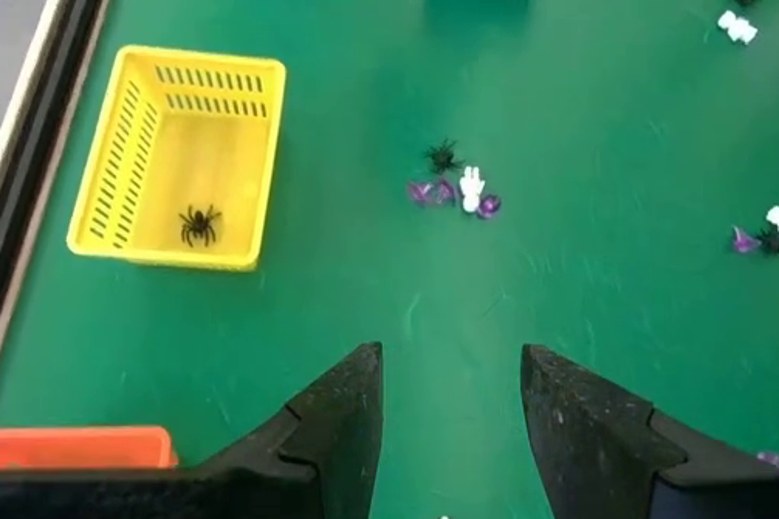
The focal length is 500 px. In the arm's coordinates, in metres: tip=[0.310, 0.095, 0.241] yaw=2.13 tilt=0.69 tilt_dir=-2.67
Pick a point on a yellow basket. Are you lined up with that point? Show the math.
Yellow basket: at (183, 155)
Where the gripper would land if lowered vertically: (396, 427)
Error right in the picture ≈ -0.165 m
Error up in the picture ≈ 0.196 m
Picture right, in the arm's axes = (cos(yaw), sin(yaw)) = (cos(2.13), sin(2.13)) = (-0.531, 0.848)
Picture up, in the arm's axes = (-sin(yaw), cos(yaw)) = (-0.848, -0.531)
Move = error right · picture right + error up · picture up = -0.165 · (-0.531, 0.848) + 0.196 · (-0.848, -0.531) = (-0.079, -0.244) m
Goal = tip + move = (0.310, 0.095) + (-0.079, -0.244) = (0.231, -0.149) m
Length of the move = √((-0.079)² + (-0.244)²) = 0.256 m
Lined up (within 0.02 m)? 0.256 ≥ 0.02, so no
